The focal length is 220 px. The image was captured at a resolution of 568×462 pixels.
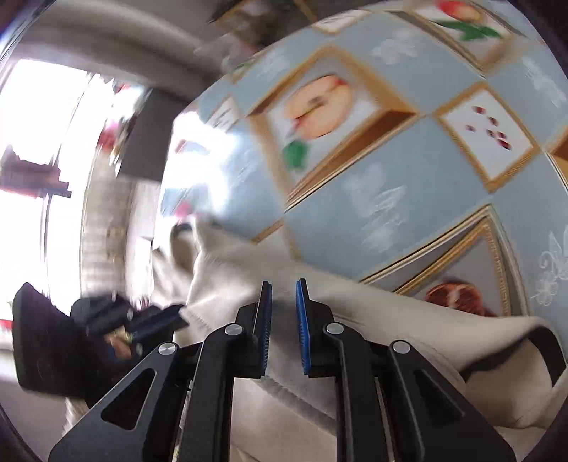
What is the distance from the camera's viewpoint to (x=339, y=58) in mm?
160

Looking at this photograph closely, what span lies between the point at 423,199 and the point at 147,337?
8.31 inches

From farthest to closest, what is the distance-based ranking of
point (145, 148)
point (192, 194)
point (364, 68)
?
point (145, 148) → point (192, 194) → point (364, 68)

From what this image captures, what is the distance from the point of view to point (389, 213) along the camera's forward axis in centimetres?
12.9

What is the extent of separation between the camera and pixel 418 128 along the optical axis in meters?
0.118

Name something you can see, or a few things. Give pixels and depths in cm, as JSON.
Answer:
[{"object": "cream jacket", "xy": [355, 302], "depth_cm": 10.6}]

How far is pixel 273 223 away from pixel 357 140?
9.7cm

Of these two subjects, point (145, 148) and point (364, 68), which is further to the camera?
point (145, 148)

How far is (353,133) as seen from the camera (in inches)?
5.87

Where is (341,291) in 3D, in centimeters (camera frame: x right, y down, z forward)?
(3.2, 3.0, 11.1)

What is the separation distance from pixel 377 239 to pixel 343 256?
2.7cm

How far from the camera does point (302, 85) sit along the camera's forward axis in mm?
185

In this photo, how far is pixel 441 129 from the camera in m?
0.107

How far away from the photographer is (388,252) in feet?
0.415

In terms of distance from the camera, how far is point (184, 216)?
285 millimetres

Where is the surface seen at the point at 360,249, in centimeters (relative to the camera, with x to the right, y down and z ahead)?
(5.2, 0.9, 13.9)

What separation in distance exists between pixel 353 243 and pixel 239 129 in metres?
0.189

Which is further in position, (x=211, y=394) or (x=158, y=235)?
(x=158, y=235)
